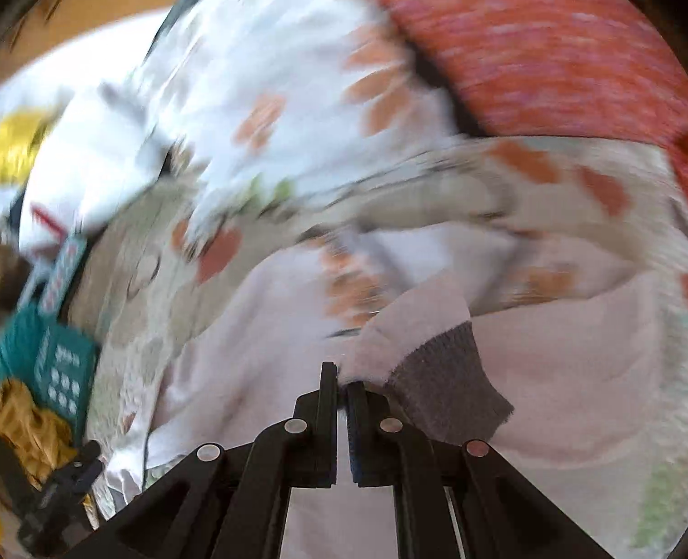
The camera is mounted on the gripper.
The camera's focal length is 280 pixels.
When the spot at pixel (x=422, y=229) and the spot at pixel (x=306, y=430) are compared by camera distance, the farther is the spot at pixel (x=422, y=229).
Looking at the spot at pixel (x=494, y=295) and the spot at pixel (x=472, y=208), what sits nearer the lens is the spot at pixel (x=494, y=295).
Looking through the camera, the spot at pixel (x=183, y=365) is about 0.32 m away.
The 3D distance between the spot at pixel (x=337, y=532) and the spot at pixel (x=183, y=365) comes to 0.28 m.
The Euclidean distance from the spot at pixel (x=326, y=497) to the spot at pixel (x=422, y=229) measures 0.27 m.
